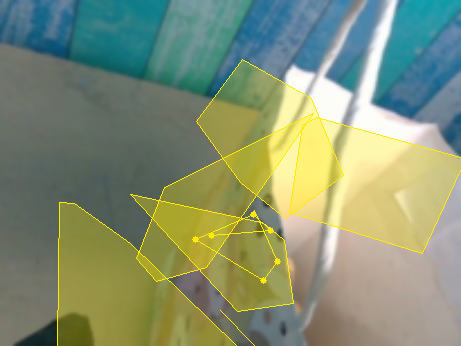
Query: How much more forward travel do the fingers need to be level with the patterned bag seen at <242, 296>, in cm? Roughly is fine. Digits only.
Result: 6
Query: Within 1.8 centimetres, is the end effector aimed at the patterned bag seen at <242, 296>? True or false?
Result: False
